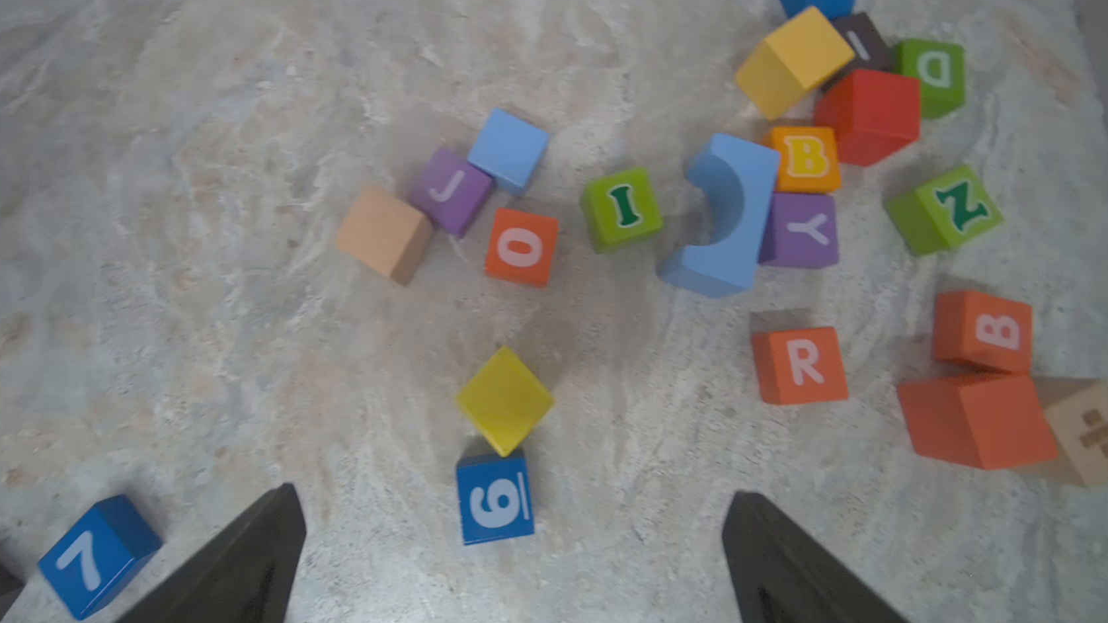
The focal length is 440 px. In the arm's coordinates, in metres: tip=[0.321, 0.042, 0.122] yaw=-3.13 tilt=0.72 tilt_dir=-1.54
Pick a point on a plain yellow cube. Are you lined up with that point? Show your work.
Plain yellow cube: at (506, 400)
Spot straight below the gripper: (515, 451)
Gap right in the image ≈ -0.004 m
Gap up in the image ≈ 0.018 m
Image right, in the arm's axes = (cos(yaw), sin(yaw)) = (cos(-3.13), sin(-3.13)) = (-1.000, -0.012)
Image up, in the arm's axes = (-sin(yaw), cos(yaw)) = (0.012, -1.000)
Move = gap right × image right + gap up × image up = -0.004 × (-1.000, -0.012) + 0.018 × (0.012, -1.000) = (0.004, -0.018) m
New position = tip + move = (0.321, 0.042) + (0.004, -0.018) = (0.325, 0.024) m
Length of the move = √(0.004² + (-0.018)²) = 0.018 m
Lined up (within 0.02 m)? 0.018 < 0.02, so yes
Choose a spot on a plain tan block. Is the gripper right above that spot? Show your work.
Plain tan block: at (387, 231)
Spot straight below the gripper: (515, 451)
Gap right in the image ≈ -0.056 m
Gap up in the image ≈ 0.083 m
Image right, in the arm's axes = (cos(yaw), sin(yaw)) = (cos(-3.13), sin(-3.13)) = (-1.000, -0.012)
Image up, in the arm's axes = (-sin(yaw), cos(yaw)) = (0.012, -1.000)
Move = gap right × image right + gap up × image up = -0.056 × (-1.000, -0.012) + 0.083 × (0.012, -1.000) = (0.057, -0.082) m
New position = tip + move = (0.321, 0.042) + (0.057, -0.082) = (0.378, -0.040) m
Length of the move = √(0.057² + (-0.082)²) = 0.100 m
Lined up (within 0.02 m)? 0.100 ≥ 0.02, so no
